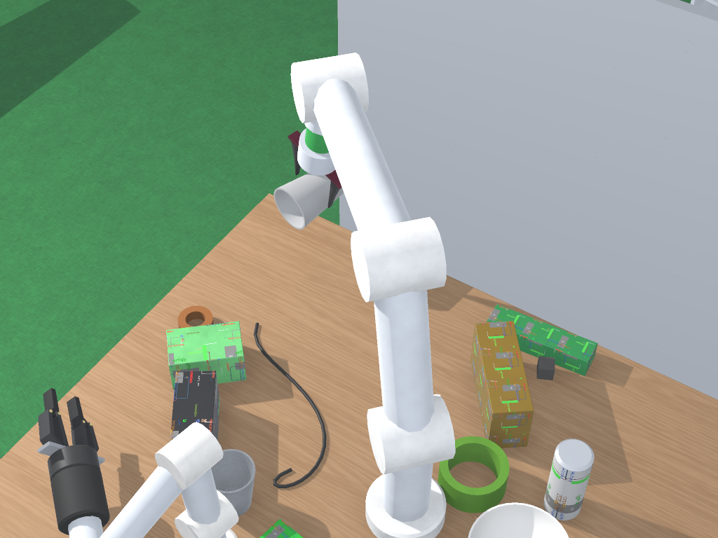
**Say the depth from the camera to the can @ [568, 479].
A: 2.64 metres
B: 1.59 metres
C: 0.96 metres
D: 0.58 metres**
B

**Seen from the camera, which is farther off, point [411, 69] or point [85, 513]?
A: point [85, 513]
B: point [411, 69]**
B

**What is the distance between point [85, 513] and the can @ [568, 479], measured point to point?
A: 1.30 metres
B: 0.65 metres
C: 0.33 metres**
B

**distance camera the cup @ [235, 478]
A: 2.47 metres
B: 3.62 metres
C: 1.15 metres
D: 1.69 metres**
D

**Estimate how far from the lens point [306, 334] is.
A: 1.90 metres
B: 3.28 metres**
A

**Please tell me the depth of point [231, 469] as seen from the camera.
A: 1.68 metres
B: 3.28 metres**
A

